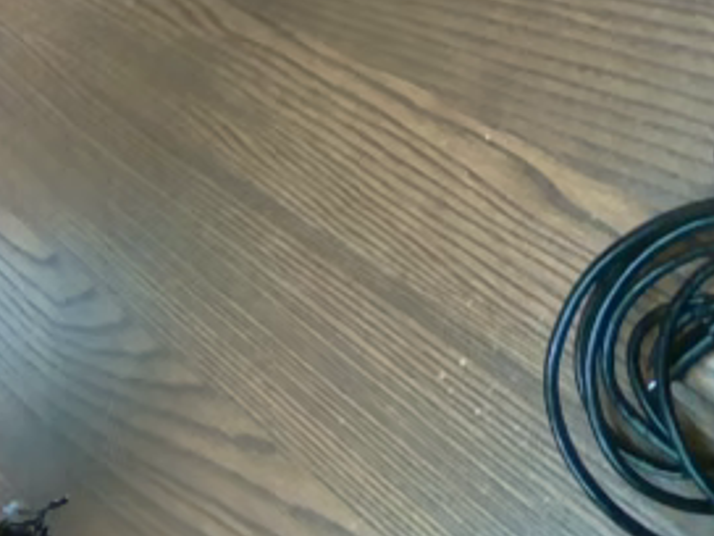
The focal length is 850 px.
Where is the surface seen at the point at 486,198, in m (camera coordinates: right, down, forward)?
(0.051, -0.027, 0.328)

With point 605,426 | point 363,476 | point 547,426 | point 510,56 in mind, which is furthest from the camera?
point 363,476

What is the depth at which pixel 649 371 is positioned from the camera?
0.28 meters

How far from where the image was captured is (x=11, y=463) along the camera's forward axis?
1.577 ft

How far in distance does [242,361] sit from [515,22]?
0.19 metres

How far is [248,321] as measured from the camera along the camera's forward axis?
15.46 inches

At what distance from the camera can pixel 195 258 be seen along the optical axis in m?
0.41

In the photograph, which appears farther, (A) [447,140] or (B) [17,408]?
(B) [17,408]

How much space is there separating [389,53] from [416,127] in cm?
3.6

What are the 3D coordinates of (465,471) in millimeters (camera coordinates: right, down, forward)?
(42, 78, 323)

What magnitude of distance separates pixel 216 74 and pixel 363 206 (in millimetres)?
113

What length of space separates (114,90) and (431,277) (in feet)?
0.73

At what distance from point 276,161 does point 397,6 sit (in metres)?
0.09

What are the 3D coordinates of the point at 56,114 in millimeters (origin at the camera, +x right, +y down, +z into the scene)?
(-165, -85, 487)

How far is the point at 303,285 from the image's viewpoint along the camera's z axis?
37.6 cm

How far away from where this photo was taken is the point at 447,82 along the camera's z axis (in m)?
0.34

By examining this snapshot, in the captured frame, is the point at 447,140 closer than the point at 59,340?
Yes

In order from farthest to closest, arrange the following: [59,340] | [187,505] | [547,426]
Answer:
[59,340] → [187,505] → [547,426]

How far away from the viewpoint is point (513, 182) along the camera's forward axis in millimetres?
322

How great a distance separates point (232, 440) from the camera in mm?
392

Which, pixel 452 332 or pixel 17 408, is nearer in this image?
pixel 452 332

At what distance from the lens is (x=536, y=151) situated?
31.7 centimetres

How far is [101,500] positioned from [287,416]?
0.13 m
